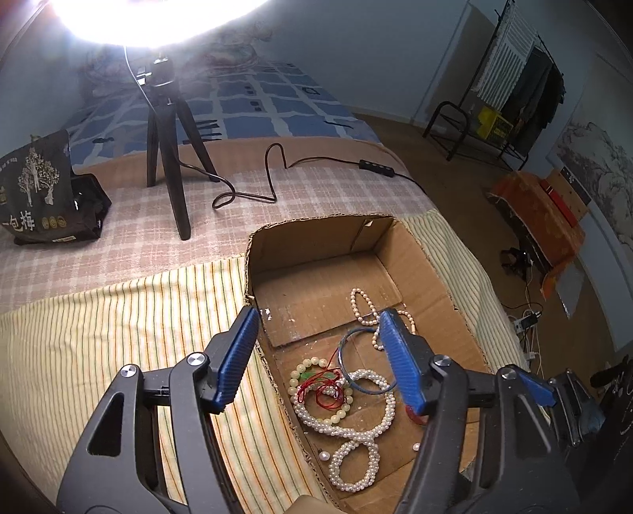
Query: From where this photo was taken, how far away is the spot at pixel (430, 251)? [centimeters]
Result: 32.7 centimeters.
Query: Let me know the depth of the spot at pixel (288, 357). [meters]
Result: 0.198 meters.
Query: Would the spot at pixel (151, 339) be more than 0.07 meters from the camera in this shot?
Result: Yes.
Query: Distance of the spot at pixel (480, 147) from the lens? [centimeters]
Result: 200.9 centimeters.
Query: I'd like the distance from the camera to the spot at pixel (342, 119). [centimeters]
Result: 62.1 centimeters.
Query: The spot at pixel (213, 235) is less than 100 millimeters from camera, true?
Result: No.
